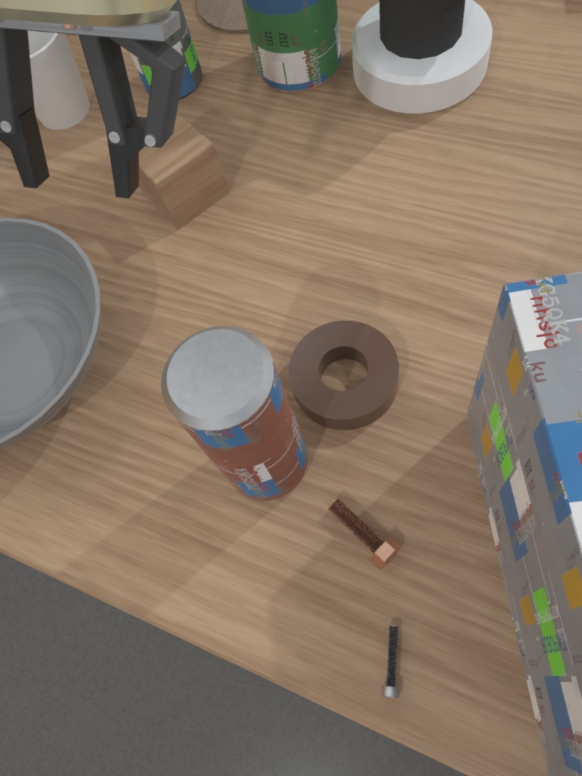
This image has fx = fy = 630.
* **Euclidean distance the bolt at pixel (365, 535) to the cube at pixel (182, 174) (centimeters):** 28.6
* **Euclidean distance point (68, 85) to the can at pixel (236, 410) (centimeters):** 40.2
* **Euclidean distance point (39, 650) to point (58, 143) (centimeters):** 103.3
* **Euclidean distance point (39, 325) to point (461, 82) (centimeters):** 37.2
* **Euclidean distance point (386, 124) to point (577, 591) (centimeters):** 40.4
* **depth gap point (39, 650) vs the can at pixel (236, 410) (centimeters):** 95.5
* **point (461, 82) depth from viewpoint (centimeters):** 48.6
